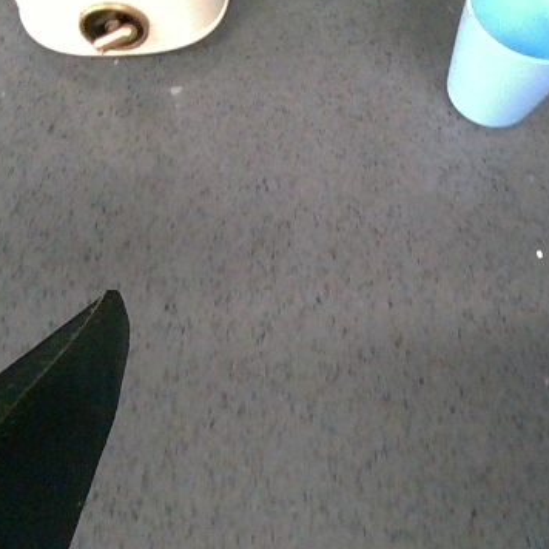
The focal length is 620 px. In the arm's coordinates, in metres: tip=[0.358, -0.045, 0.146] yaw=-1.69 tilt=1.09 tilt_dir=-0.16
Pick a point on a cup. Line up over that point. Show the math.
Cup: at (534, 17)
Spot straight below the gripper: (280, 485)
Offset right in the image: about 0.139 m
Offset up in the image: about 0.252 m
Image right, in the arm's axes = (cos(yaw), sin(yaw)) = (cos(-1.69), sin(-1.69)) = (-0.119, -0.993)
Image up, in the arm's axes = (-sin(yaw), cos(yaw)) = (0.993, -0.119)
Move = offset right * image right + offset up * image up = 0.139 * (-0.119, -0.993) + 0.252 * (0.993, -0.119) = (0.234, -0.168) m
New position = tip + move = (0.358, -0.045) + (0.234, -0.168) = (0.592, -0.213) m
Distance to move = sqrt(0.234^2 + (-0.168)^2) = 0.288 m
Already lined up (within 0.02 m)? 0.288 >= 0.02, so no
